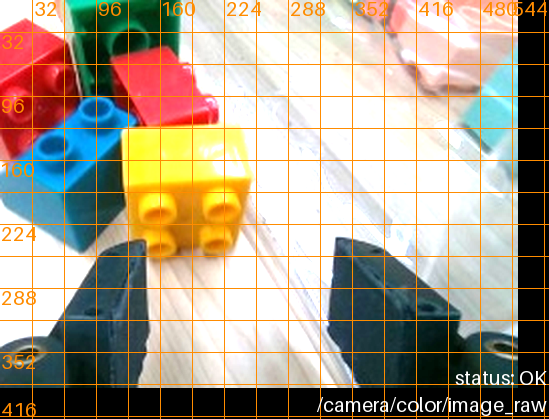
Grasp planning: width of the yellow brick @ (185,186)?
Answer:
3.1 centimeters
